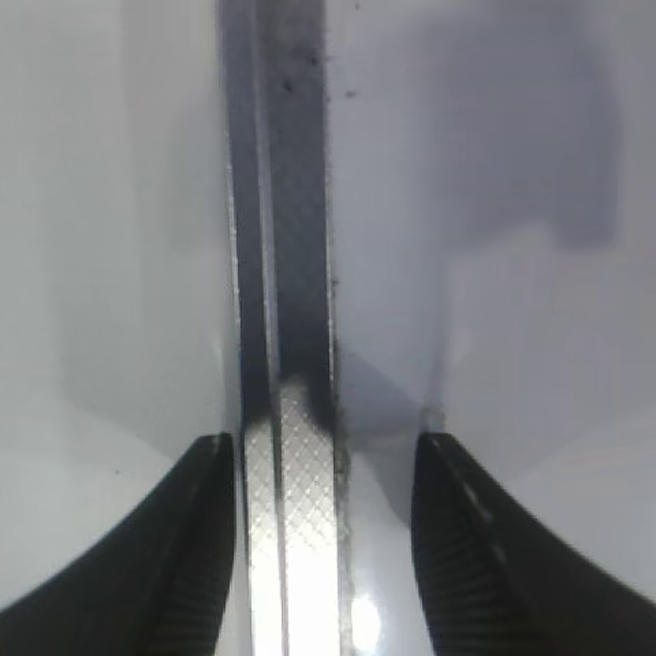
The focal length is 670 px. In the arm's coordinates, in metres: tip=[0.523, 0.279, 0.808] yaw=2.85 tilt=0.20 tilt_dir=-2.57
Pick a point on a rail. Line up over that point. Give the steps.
Rail: pixel (290, 547)
Spot straight below the gripper: (324, 482)
Offset right in the image ≈ -0.006 m
Offset up in the image ≈ -0.011 m
Image right, in the arm's axes = (cos(yaw), sin(yaw)) = (cos(2.85), sin(2.85)) = (-0.958, 0.287)
Image up, in the arm's axes = (-sin(yaw), cos(yaw)) = (-0.287, -0.958)
Move = offset right × image right + offset up × image up = -0.006 × (-0.958, 0.287) + (-0.011) × (-0.287, -0.958) = (0.009, 0.009) m
Target = tip + move = (0.523, 0.279) + (0.009, 0.009) = (0.532, 0.288) m
Length of the move = √(0.009² + 0.009²) = 0.013 m
Lined up already (within 0.02 m)? 0.013 < 0.02, so yes
